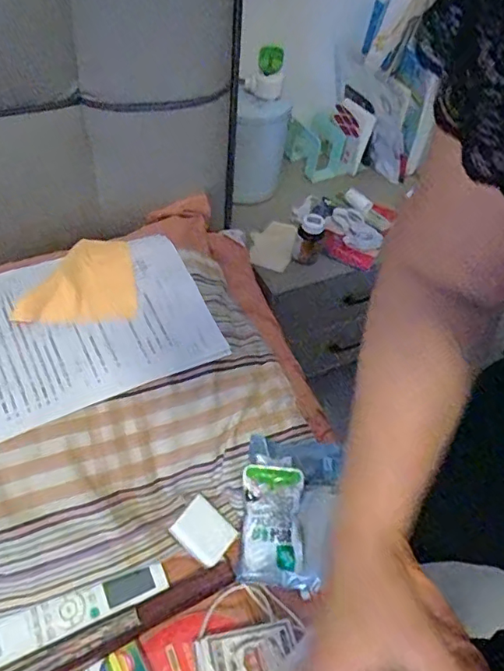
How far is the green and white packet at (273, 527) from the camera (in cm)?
57.9
